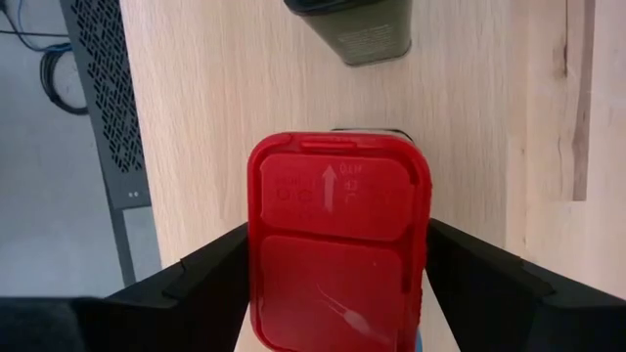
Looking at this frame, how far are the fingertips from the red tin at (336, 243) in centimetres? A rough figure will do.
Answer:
3
